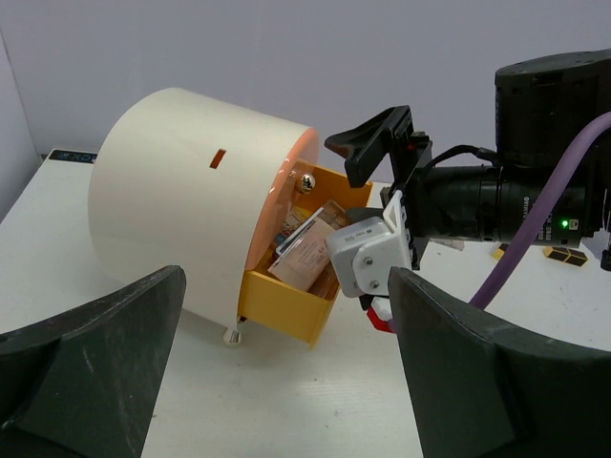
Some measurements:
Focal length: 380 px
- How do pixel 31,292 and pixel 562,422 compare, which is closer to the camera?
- pixel 562,422
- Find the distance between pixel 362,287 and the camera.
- 0.242m
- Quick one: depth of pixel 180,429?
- 0.383m
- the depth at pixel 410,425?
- 0.436m
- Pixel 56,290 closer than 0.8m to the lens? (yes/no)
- yes
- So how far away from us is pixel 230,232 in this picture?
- 0.324m
